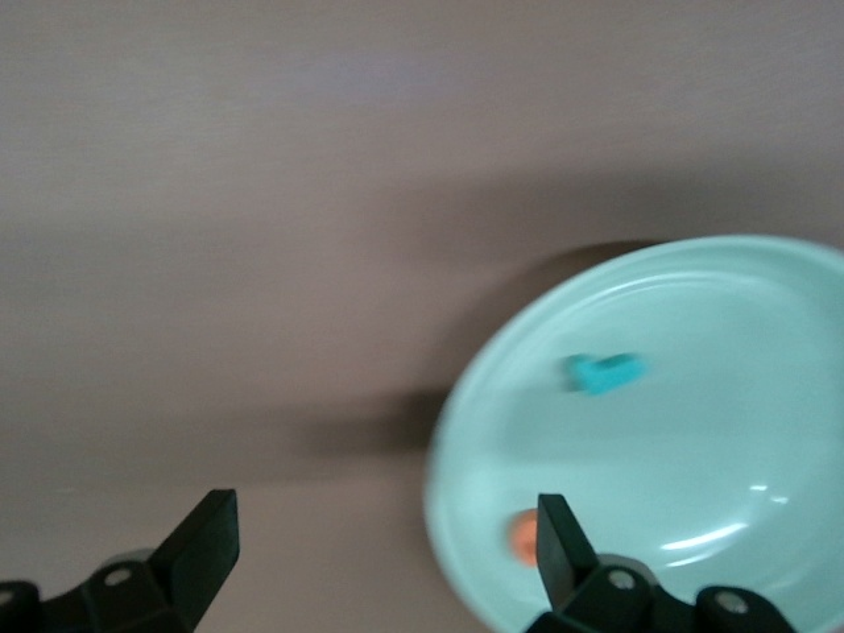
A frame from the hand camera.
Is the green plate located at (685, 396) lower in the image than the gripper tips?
No.

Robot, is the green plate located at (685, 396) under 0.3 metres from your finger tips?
Yes.

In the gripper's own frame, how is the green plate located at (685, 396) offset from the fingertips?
0.117 metres to the right, 0.023 metres up and 0.045 metres forward.

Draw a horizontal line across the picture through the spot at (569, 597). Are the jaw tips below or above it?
Above.

